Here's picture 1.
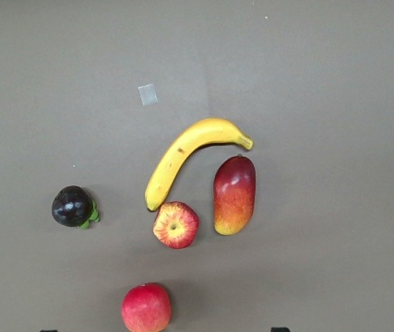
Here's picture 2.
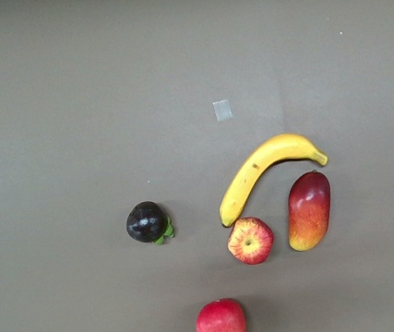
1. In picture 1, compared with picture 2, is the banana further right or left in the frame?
left
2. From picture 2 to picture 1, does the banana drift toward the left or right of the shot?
left
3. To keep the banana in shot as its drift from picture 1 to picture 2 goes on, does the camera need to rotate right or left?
right
